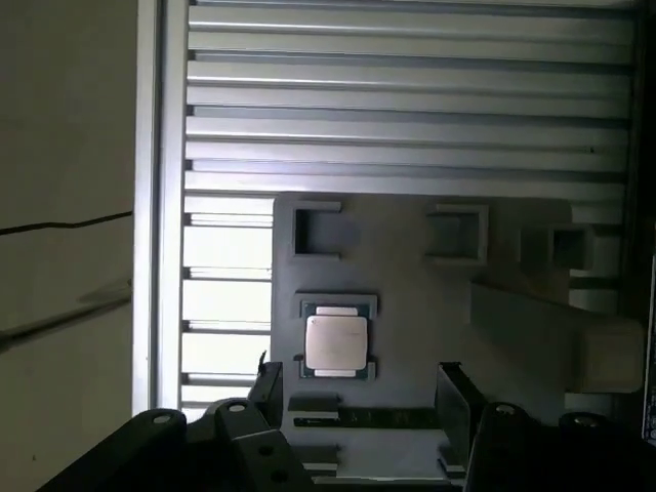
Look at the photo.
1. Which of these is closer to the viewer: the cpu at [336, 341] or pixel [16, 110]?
cpu at [336, 341]
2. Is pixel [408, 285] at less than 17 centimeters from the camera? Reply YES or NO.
NO.
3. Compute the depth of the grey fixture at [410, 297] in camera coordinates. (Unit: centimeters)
29.5
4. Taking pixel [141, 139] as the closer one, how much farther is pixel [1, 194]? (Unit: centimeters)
80.8
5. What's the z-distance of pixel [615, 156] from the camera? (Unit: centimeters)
29.7
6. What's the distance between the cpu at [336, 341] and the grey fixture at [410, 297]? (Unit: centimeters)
6.3
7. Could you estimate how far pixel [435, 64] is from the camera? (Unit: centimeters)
29.5
